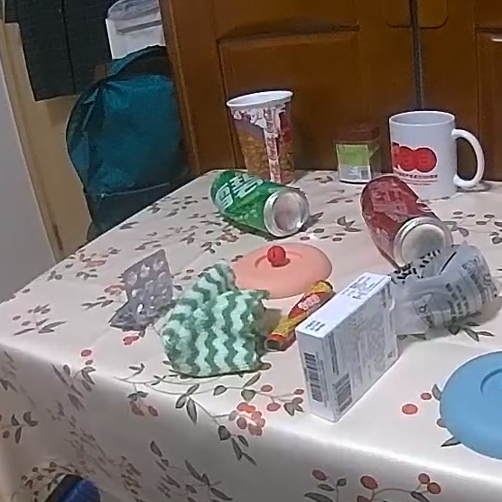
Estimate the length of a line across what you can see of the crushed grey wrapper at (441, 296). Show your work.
Physical span ≈ 6.1 cm
Opposite edges: (428, 255), (451, 327)
Apparent span = √((451 − 428)² + (327 − 255)²) = 76 px
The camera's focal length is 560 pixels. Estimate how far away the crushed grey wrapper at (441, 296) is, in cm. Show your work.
Distance from the camera = focal length × physical span ÷ apparent span = 560 × 6.1 ÷ 76 = 44.9 cm
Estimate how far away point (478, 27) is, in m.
0.659
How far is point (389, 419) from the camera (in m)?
0.384
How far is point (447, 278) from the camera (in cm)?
42.6
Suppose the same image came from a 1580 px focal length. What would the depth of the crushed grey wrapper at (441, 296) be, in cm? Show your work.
Distance from the camera = focal length × physical span ÷ apparent span = 1580 × 6.1 ÷ 76 = 126.8 cm
